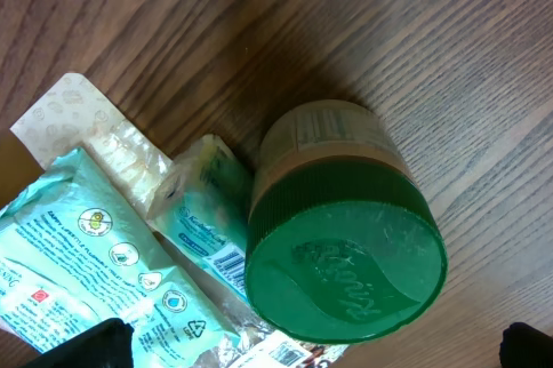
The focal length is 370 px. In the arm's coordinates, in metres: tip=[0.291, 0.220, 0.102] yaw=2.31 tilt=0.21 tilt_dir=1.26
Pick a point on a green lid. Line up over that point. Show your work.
Green lid: pixel (346, 257)
Going straight down, the gripper lands at: (316, 269)
Offset right in the picture: about 0.010 m
Offset up in the picture: about 0.003 m
Picture right, in the arm's axes = (cos(yaw), sin(yaw)) = (cos(2.31), sin(2.31)) = (-0.674, 0.739)
Picture up, in the arm's axes = (-sin(yaw), cos(yaw)) = (-0.739, -0.674)
Move = offset right * picture right + offset up * picture up = 0.010 * (-0.674, 0.739) + 0.003 * (-0.739, -0.674) = (-0.009, 0.005) m
New position = tip + move = (0.291, 0.220) + (-0.009, 0.005) = (0.282, 0.225) m
Distance to move = sqrt((-0.009)^2 + 0.005^2) = 0.010 m
Lined up before the move (within 0.02 m)? 0.010 < 0.02, so yes
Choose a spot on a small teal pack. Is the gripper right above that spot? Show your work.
Small teal pack: pixel (70, 268)
Going straight down, the gripper lands at: (316, 269)
Offset right in the picture: about -0.109 m
Offset up in the picture: about -0.038 m
Picture right, in the arm's axes = (cos(yaw), sin(yaw)) = (cos(2.31), sin(2.31)) = (-0.674, 0.739)
Picture up, in the arm's axes = (-sin(yaw), cos(yaw)) = (-0.739, -0.674)
Move = offset right * picture right + offset up * picture up = -0.109 * (-0.674, 0.739) + (-0.038) * (-0.739, -0.674) = (0.102, -0.055) m
New position = tip + move = (0.291, 0.220) + (0.102, -0.055) = (0.393, 0.165) m
Distance to move = sqrt(0.102^2 + (-0.055)^2) = 0.116 m
Lined up (within 0.02 m)? 0.116 >= 0.02, so no
